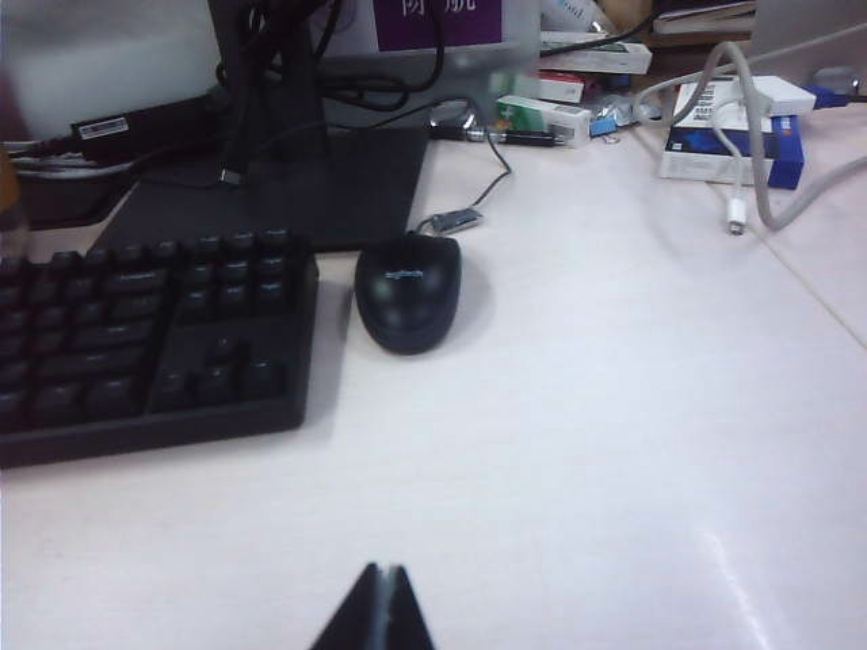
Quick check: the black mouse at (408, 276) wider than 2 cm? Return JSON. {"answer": true}
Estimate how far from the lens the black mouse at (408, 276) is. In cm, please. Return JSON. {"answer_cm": 32.7}
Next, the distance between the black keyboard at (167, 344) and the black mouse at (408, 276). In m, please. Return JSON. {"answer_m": 0.124}
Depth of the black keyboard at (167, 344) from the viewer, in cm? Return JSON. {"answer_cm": 30.3}
